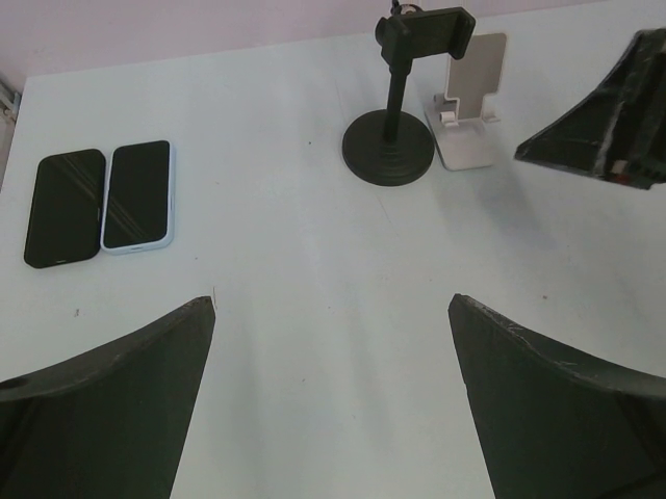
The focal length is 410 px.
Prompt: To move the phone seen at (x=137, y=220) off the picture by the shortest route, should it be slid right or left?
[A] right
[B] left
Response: [B] left

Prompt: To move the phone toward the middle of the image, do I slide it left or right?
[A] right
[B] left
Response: [A] right

